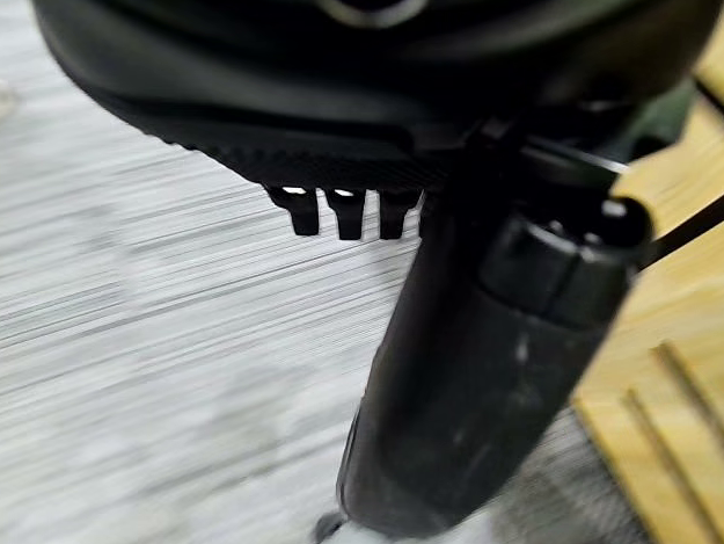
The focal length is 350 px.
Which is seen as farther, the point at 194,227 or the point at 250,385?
the point at 194,227

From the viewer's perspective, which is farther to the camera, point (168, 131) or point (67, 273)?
point (67, 273)

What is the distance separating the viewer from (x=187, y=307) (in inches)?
25.76

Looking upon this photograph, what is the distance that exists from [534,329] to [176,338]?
2.244 feet

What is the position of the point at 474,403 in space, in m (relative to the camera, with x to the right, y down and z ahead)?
(0.020, 0.023, 0.060)

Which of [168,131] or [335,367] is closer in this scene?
[168,131]

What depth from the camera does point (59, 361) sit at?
59.9cm

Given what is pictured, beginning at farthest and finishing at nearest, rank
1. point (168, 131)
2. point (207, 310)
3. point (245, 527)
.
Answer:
point (207, 310) → point (245, 527) → point (168, 131)

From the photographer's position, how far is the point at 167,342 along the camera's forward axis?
62.5 cm

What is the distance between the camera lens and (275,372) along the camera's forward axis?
612 mm

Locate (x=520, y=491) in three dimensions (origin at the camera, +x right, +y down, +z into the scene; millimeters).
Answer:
(260, 358, 549)

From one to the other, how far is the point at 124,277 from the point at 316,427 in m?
0.449

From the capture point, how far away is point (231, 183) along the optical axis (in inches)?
31.10

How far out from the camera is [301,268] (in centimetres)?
70.9

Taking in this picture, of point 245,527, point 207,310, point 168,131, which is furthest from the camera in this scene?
point 207,310

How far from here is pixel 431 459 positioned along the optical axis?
69 mm

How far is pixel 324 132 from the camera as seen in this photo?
0.180 ft

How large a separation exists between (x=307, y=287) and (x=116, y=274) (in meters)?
0.349

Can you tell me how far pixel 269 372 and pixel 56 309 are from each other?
0.391 metres

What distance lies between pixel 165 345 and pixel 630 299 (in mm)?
670

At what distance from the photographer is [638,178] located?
256mm

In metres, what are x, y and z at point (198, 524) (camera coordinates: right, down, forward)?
(-0.239, 0.372, 0.514)
